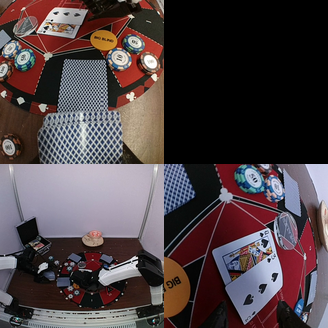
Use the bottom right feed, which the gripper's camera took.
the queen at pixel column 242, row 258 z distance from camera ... 11.9 centimetres
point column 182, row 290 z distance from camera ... 7.7 centimetres
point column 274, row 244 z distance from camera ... 15.8 centimetres
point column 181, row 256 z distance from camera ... 8.1 centimetres
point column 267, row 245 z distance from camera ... 14.5 centimetres
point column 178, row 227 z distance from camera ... 8.1 centimetres
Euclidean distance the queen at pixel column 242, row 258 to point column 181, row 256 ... 6.1 centimetres
